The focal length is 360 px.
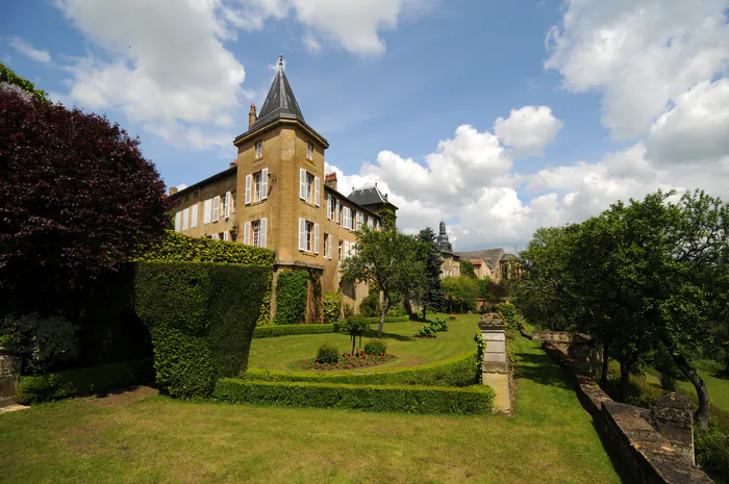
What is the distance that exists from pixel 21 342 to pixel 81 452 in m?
3.76

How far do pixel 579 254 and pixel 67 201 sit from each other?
13.9 m

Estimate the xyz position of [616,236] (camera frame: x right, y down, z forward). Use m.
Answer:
(7.42, -0.15, 10.68)

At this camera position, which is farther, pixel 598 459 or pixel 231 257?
pixel 231 257

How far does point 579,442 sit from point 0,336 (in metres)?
11.5

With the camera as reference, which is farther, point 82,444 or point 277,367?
point 277,367

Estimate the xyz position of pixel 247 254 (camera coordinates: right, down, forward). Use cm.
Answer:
(-633, 68, 1958)

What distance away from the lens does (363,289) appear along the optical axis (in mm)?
31469

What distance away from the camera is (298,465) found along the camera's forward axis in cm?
534

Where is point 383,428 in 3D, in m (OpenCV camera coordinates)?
(0.37, 3.58, 6.95)

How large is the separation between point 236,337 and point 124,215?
4024 mm

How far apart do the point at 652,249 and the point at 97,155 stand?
14.6m

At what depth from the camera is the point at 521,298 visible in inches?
574

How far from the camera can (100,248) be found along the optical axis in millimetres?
8242

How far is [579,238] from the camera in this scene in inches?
449

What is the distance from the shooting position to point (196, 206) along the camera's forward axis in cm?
2733

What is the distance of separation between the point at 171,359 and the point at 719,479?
1400 centimetres

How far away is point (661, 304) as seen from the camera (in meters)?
9.37

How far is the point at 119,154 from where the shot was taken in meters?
9.20

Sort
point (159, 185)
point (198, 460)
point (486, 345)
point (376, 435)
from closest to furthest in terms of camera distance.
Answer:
point (198, 460)
point (376, 435)
point (486, 345)
point (159, 185)

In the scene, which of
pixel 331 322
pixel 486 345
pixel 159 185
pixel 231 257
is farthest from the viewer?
pixel 331 322

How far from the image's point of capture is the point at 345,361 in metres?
12.2

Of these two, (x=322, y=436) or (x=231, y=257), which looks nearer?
(x=322, y=436)
